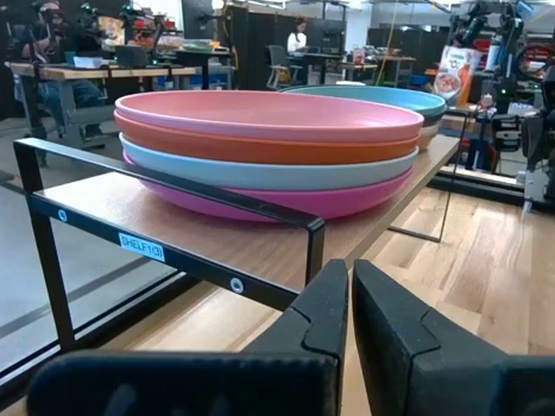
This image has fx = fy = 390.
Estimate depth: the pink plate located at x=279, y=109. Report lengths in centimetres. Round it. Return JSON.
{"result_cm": 34}
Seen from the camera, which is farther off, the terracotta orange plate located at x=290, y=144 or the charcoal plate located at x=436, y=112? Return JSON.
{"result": "charcoal plate"}
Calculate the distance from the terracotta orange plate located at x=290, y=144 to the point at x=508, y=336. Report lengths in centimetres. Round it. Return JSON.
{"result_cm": 31}
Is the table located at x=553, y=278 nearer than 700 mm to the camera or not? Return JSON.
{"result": true}
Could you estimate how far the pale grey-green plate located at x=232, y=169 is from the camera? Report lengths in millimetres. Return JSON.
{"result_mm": 185}
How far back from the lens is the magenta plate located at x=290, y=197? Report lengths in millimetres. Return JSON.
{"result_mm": 191}
